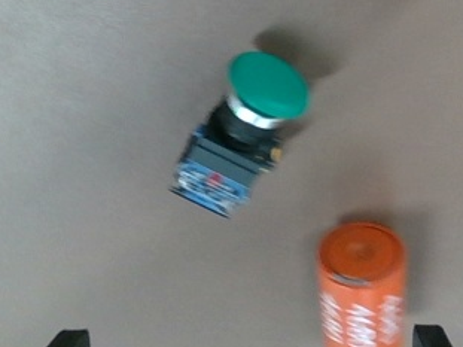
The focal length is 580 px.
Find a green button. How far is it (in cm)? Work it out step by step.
Location: (271, 88)
Endpoints: (229, 66), (307, 105)
Size in pixels = √((307 − 229)² + (105 − 66)²) = 87 px
True size ≈ 3.7 cm
Depth = focal length × true size ÷ size in pixels = 580 × 3.7 ÷ 87 = 24.7 cm
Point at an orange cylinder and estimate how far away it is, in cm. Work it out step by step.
Location: (361, 256)
Endpoints: (320, 301), (404, 301)
Size in pixels = 404 − 320 = 84 px
True size ≈ 4.3 cm
Depth = focal length × true size ÷ size in pixels = 580 × 4.3 ÷ 84 = 29.7 cm
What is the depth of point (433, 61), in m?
0.261
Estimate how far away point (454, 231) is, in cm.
31.4
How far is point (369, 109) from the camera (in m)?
0.278
